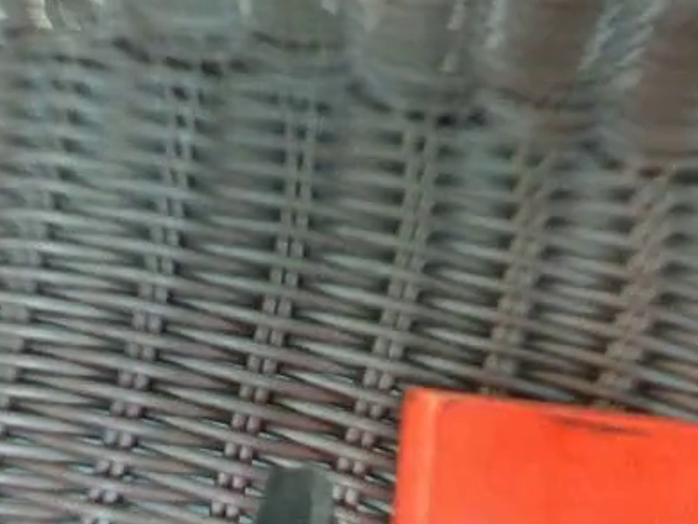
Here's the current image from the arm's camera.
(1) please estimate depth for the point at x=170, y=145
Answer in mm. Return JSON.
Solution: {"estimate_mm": 202}
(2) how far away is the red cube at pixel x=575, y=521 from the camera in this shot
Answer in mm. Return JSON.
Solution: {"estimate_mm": 154}
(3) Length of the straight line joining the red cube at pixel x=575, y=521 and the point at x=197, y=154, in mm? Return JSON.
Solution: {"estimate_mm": 94}
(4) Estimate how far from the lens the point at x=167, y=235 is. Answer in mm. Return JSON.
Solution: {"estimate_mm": 201}
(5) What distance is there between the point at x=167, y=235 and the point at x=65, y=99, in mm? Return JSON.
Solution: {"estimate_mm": 32}
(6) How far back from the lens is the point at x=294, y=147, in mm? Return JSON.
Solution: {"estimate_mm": 202}
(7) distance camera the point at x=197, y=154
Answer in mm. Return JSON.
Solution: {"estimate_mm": 202}
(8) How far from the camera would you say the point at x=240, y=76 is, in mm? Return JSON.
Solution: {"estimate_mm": 201}
